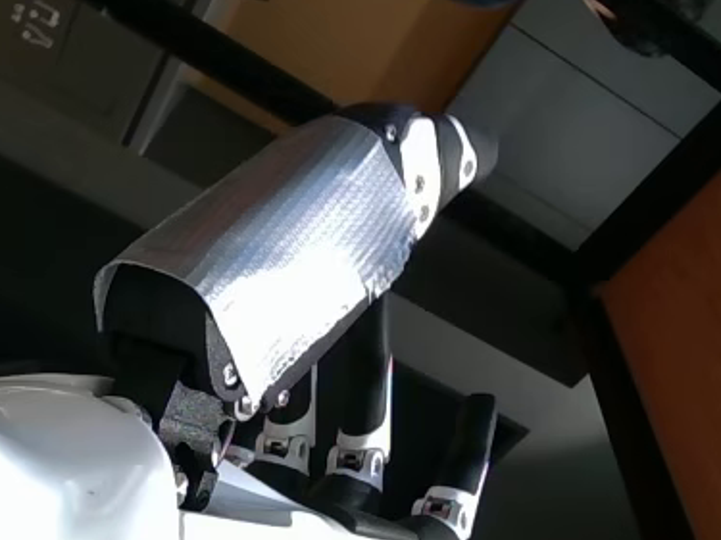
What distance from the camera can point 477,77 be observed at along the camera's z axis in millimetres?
2195

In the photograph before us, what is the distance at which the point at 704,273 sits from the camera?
2.480 ft

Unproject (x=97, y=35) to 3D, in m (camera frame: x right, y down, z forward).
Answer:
(-0.696, -0.620, 1.977)

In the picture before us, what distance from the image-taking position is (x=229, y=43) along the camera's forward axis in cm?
76.4

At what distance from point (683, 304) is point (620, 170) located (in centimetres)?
165.7

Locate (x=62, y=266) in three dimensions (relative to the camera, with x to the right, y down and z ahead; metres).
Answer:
(-1.142, -0.014, 2.851)

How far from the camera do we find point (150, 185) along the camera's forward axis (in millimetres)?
2208

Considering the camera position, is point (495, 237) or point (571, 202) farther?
point (571, 202)

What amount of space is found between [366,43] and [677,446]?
177.3 centimetres

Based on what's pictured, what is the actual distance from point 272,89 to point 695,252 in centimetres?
46.8

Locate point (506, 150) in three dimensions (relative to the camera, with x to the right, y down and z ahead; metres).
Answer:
(0.442, -0.361, 2.312)

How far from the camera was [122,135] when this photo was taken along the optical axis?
2.13m

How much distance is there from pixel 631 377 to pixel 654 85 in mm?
1636

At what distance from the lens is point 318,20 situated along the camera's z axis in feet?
7.20

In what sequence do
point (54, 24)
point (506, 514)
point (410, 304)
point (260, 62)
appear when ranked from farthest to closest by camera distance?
point (506, 514)
point (410, 304)
point (54, 24)
point (260, 62)

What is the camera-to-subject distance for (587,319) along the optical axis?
864 mm

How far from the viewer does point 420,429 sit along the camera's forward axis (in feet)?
9.17

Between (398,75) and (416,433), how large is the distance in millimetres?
1310

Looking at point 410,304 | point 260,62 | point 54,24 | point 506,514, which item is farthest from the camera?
point 506,514

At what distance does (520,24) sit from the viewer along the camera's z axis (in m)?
2.10

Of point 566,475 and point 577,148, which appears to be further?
point 566,475

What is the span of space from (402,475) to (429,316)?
0.87m

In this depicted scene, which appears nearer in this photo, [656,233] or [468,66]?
[656,233]
